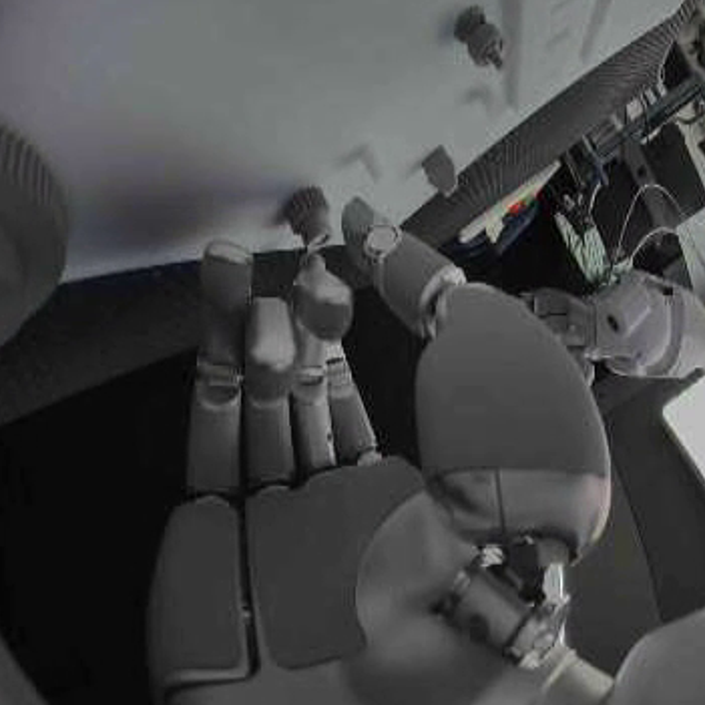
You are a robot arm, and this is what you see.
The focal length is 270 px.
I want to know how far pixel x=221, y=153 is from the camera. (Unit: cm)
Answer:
7.2 cm.
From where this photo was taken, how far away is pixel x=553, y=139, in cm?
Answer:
26.9 cm.
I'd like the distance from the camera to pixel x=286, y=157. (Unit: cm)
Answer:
9.2 cm.
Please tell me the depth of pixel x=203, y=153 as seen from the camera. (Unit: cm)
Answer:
6.8 cm.
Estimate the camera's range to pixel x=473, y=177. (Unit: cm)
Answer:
25.5 cm.
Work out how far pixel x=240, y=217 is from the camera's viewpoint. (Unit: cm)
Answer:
11.0 cm.
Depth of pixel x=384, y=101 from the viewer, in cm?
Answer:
8.8 cm.
